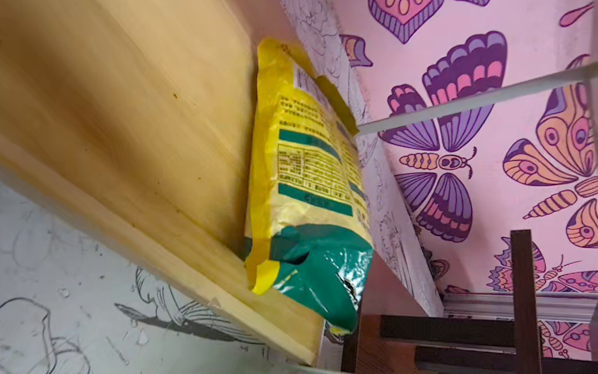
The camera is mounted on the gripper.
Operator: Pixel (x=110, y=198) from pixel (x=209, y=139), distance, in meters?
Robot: About 0.064 meters.
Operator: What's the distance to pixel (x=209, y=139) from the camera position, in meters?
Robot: About 0.188 meters.
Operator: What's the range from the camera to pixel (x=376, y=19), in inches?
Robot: About 17.9 inches.
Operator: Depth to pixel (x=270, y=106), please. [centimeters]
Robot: About 20.9 centimeters.
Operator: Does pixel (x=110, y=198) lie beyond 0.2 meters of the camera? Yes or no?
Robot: No.
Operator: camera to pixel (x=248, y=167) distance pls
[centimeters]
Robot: About 21.2 centimeters.
